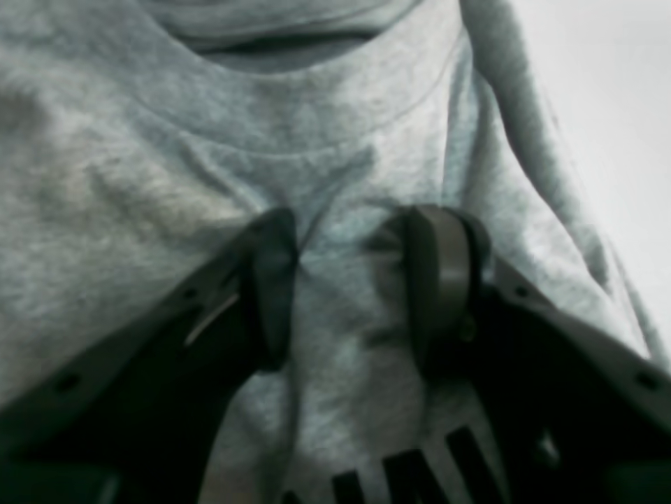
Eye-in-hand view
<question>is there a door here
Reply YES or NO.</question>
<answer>NO</answer>
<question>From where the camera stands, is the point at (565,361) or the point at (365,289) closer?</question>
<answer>the point at (565,361)</answer>
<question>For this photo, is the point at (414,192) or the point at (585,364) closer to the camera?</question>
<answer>the point at (585,364)</answer>
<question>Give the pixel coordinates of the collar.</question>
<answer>(299,134)</answer>
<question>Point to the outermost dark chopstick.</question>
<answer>I don't see the outermost dark chopstick anywhere in the frame.</answer>
